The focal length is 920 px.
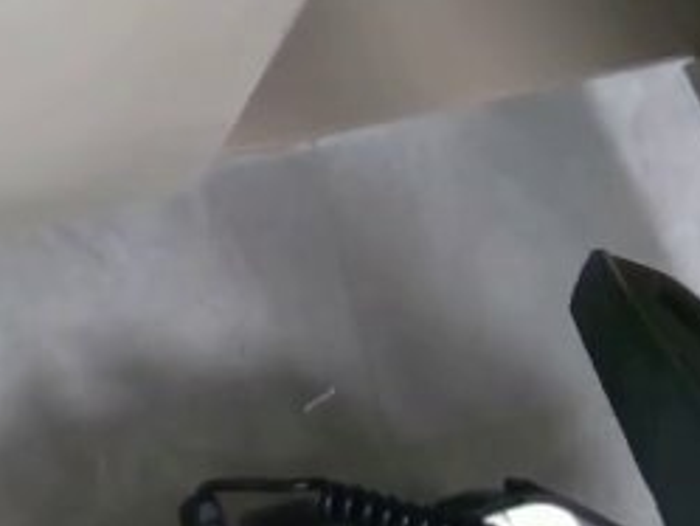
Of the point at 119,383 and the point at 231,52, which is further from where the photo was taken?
the point at 119,383

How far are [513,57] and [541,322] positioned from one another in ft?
0.779

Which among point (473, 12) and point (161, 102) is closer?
point (161, 102)

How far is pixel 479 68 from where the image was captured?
68.4 cm

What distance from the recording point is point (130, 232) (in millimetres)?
723

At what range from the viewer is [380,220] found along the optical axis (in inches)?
31.06

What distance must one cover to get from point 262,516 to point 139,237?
29.4 centimetres

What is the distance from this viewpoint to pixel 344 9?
65.3 cm

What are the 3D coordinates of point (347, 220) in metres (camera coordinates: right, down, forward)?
(-0.005, -0.034, 0.780)

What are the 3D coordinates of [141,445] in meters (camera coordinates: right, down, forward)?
(-0.164, 0.145, 0.700)

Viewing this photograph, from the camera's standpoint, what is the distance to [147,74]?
0.379 metres

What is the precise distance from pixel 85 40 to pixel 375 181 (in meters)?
0.482

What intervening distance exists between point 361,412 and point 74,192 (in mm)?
320

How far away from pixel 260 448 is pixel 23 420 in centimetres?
19.0

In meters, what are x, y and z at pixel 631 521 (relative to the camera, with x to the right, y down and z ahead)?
(0.235, 0.222, 0.818)

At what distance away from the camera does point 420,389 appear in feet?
2.548

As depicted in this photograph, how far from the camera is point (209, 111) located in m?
0.465

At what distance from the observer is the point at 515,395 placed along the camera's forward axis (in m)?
0.801

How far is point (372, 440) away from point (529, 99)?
33.0cm

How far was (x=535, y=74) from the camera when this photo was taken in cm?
69.8
